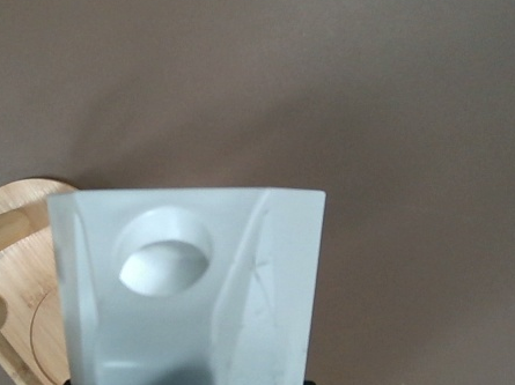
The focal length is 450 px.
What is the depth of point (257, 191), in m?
0.121
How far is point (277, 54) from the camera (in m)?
0.373
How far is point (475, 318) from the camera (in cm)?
44.1
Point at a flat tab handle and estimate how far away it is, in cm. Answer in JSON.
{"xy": [181, 265], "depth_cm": 11.9}
